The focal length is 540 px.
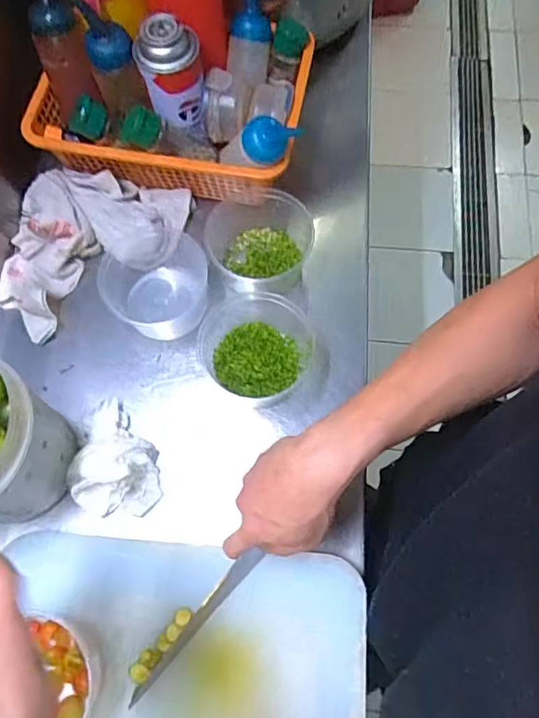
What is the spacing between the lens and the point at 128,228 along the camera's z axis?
59.5cm

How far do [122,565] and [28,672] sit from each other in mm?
258

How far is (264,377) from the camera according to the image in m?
0.56

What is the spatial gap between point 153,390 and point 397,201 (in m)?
1.13

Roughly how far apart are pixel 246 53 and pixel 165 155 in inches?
5.97

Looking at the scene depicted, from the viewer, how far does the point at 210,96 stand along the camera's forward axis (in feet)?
1.87

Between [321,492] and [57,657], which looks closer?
[321,492]

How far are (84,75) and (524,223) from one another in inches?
52.00

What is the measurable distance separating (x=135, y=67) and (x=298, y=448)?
0.41 metres

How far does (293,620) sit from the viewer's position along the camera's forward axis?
18.89 inches

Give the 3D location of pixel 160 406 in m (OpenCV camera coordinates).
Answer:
(-0.117, 0.051, 0.574)

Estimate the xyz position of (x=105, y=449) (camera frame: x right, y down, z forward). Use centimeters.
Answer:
(-15.9, 8.8, 52.0)

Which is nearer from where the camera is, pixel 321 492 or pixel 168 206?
pixel 321 492

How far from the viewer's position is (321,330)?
577mm

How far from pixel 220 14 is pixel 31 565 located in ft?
1.85

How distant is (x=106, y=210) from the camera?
605mm

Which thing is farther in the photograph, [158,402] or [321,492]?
[158,402]

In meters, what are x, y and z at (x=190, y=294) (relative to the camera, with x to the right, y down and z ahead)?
(-0.092, -0.074, 0.619)

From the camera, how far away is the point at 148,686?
0.46 metres

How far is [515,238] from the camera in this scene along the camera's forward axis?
4.922ft

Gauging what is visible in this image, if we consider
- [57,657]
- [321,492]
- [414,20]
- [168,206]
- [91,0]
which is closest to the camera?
[321,492]

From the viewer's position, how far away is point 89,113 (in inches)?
21.96

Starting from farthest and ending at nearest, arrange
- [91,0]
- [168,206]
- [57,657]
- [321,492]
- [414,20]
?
[414,20], [168,206], [91,0], [57,657], [321,492]
